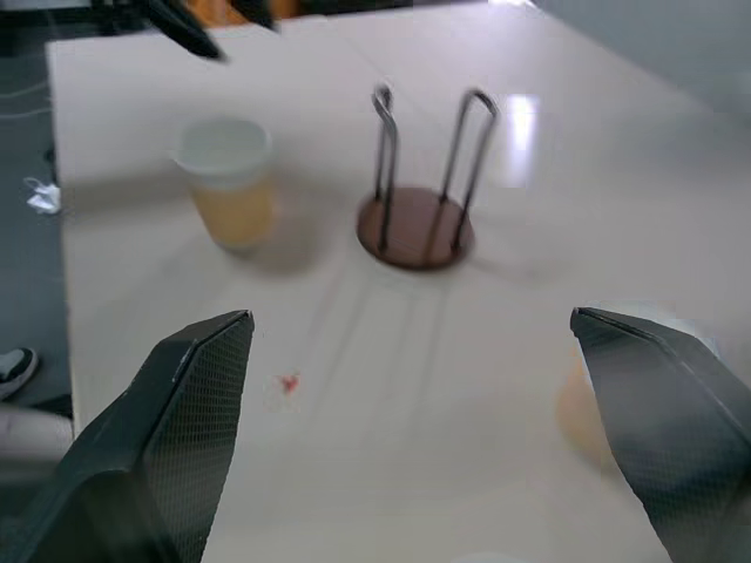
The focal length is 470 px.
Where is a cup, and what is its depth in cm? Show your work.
Pixel: (232, 202)
Opposite edges: (190, 184), (271, 182)
Apparent size = sqrt((271 - 190)**2 + (184 - 182)**2) = 81 px
Real size ~ 5.8 cm
Depth = focal length * real size / apparent size = 470 * 5.8 / 81 = 33.7 cm
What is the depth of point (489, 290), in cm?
38.1
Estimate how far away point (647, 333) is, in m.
0.08
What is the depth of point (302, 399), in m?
0.30
